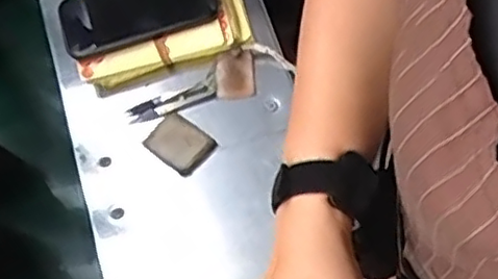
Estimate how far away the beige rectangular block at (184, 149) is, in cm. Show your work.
Edges: (157, 125), (203, 163)
Actual span: about 6.4 cm
Apparent span = sqrt((203 - 157)^2 + (163 - 125)^2) = 60 px
Focal length: about 670 px
Depth = focal length * actual span / apparent span = 670 * 6.4 / 60 = 71.5 cm
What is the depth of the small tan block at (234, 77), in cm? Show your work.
Edges: (235, 49), (235, 99)
Actual span: about 5.5 cm
Apparent span = 99 - 49 = 50 px
Depth = focal length * actual span / apparent span = 670 * 5.5 / 50 = 73.7 cm
